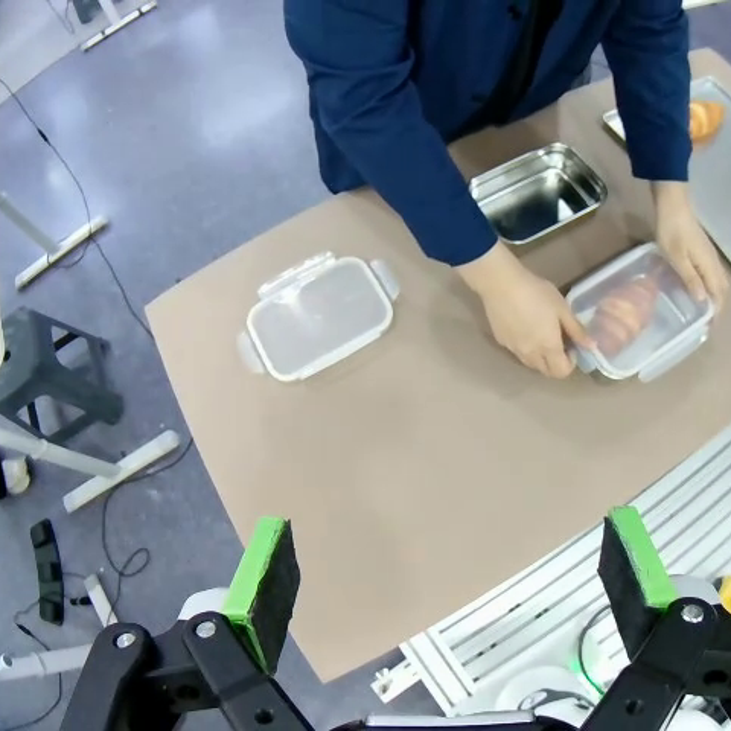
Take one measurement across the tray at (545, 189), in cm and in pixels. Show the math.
Physical size ≈ 11.9 cm
Edge pixels: (521, 156), (556, 227)
Apparent size = √((556 - 521)² + (227 - 156)²) = 79 px
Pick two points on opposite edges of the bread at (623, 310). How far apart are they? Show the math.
Physical size ≈ 6.7 cm
Edge pixels: (609, 293), (640, 332)
Apparent size = √((640 - 609)² + (332 - 293)²) = 50 px
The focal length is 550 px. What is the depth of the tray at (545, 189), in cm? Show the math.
Depth = focal length × physical size / apparent size = 550 × 11.9 / 79 = 82.8 cm
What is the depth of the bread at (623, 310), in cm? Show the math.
Depth = focal length × physical size / apparent size = 550 × 6.7 / 50 = 73.7 cm
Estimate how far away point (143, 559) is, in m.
1.46
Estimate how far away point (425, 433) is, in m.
0.69
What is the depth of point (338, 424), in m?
0.70
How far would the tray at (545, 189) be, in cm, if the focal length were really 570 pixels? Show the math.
Depth = focal length × physical size / apparent size = 570 × 11.9 / 79 = 85.9 cm
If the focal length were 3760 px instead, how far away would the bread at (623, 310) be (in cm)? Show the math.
Depth = focal length × physical size / apparent size = 3760 × 6.7 / 50 = 503.8 cm
